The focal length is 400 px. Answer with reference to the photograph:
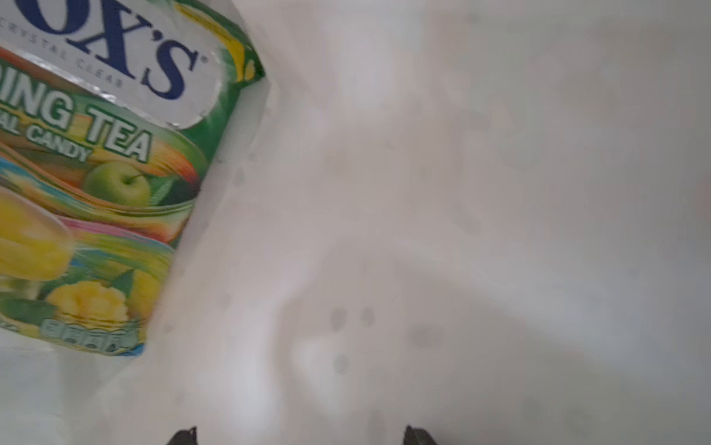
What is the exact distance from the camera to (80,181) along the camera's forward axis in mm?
133

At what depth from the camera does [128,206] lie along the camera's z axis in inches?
5.86

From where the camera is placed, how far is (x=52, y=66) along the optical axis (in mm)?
115

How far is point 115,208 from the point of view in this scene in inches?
5.74

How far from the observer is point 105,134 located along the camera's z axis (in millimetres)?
130

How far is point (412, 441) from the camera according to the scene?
0.09 meters

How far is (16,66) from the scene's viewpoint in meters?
0.11
